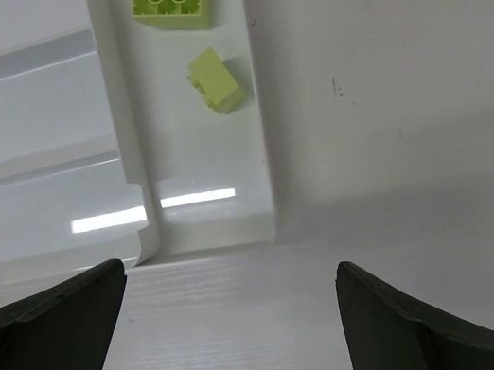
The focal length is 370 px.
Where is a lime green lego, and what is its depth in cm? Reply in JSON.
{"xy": [157, 11], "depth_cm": 24.6}
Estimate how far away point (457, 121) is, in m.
0.245
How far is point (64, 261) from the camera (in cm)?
29.2
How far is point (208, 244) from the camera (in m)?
0.276
